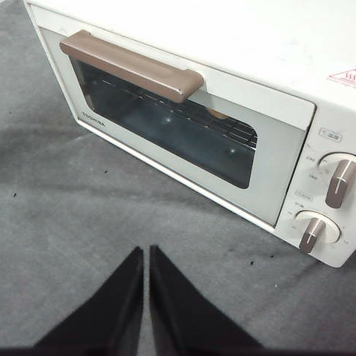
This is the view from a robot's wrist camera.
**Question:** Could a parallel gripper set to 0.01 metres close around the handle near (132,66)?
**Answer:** No

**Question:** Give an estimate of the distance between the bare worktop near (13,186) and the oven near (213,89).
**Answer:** About 0.323 metres.

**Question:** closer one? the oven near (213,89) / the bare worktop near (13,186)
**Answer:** That would be the oven.

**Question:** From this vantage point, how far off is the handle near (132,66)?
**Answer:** Looks like 0.268 metres.

